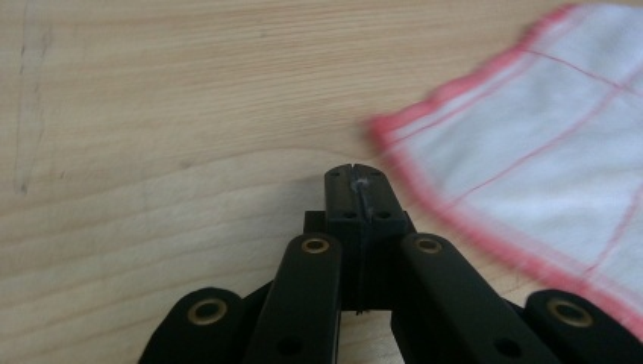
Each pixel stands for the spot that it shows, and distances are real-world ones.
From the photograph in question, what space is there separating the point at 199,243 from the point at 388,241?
0.064m

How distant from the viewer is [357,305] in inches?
3.12

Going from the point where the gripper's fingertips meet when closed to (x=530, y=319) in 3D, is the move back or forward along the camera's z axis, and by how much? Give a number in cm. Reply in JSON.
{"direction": "back", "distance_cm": 5.5}

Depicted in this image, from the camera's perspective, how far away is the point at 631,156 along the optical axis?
129mm

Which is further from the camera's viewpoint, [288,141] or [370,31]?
[370,31]

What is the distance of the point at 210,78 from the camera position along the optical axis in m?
0.134

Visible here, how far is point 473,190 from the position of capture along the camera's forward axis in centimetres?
12.0

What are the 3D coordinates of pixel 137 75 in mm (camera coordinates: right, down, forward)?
(-74, -43, 132)

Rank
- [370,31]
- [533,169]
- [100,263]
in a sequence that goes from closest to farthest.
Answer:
[100,263] < [533,169] < [370,31]

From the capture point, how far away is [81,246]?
0.105 metres

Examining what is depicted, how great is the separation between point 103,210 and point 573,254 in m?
0.161

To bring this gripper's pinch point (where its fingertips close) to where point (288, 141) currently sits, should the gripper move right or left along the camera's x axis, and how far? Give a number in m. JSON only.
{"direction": "left", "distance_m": 0.022}

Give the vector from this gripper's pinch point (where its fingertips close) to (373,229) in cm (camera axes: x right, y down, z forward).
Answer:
(0.2, 0.5, -3.5)

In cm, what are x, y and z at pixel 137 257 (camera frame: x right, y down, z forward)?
(-5.9, 2.4, 10.5)

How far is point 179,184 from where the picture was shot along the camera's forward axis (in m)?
0.115

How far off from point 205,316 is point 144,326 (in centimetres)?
5.4

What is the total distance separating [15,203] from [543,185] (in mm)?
186

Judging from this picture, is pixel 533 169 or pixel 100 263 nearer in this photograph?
pixel 100 263

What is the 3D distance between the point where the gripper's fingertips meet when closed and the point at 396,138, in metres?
0.033

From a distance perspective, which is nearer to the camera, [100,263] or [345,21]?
[100,263]

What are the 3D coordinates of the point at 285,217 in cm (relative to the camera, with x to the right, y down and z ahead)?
(-1.2, 1.2, 11.2)

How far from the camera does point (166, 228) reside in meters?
0.109

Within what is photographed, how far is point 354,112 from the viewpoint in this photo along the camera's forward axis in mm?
131

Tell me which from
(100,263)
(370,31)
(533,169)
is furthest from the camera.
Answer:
(370,31)

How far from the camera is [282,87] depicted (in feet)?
0.439

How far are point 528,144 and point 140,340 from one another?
5.98 inches

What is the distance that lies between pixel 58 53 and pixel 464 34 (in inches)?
6.94
